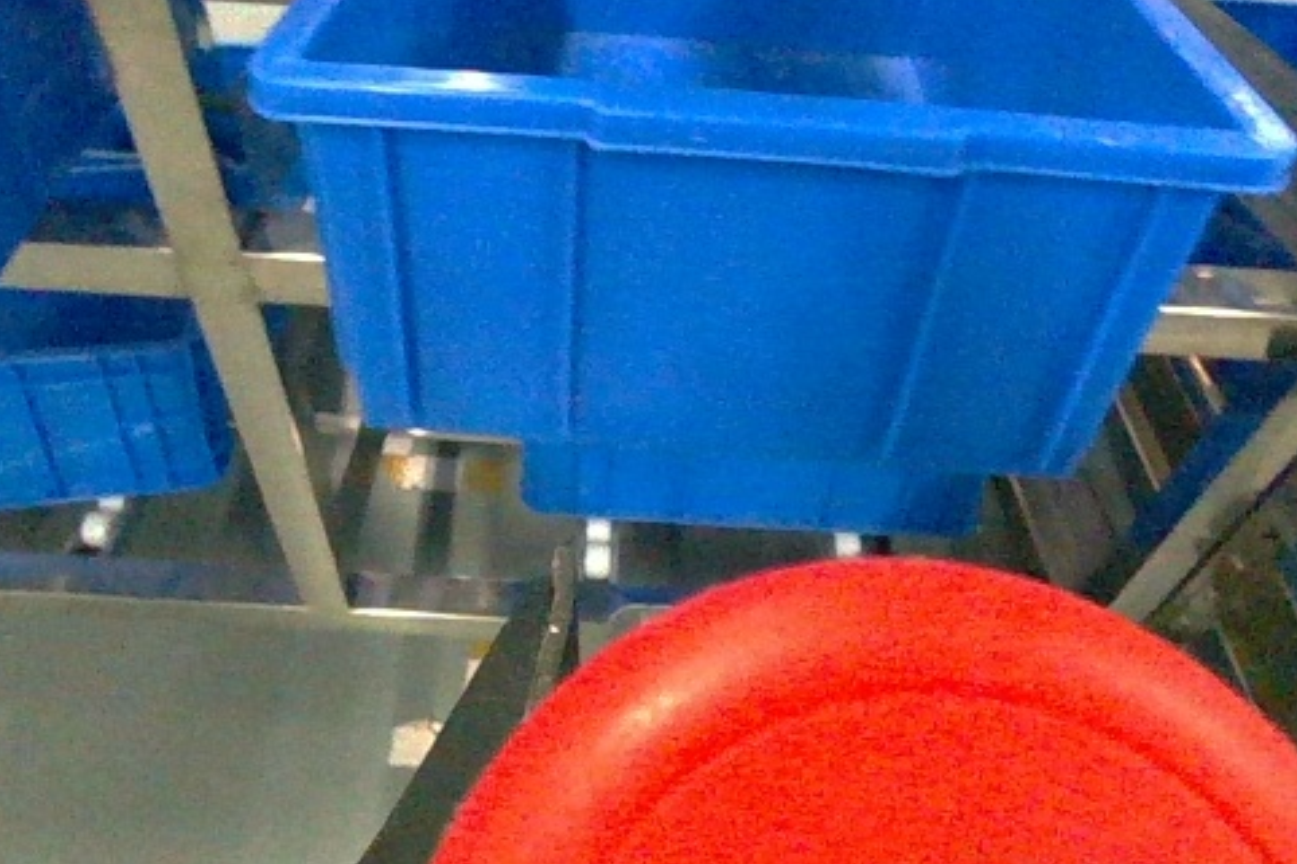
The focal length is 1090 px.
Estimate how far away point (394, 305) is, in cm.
41.5
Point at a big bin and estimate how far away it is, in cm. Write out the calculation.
Pixel: (757, 165)
Edge pixels: (252, 93), (1288, 170)
Size in the image = sqrt((1288 - 252)**2 + (170 - 93)**2) = 1039 px
Actual size ~ 34.6 cm
Distance from the camera = focal length * actual size / size in the image = 1090 * 34.6 / 1039 = 36.3 cm
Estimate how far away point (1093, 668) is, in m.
0.09
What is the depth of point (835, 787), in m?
0.08
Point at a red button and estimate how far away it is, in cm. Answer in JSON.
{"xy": [932, 798], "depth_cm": 8.2}
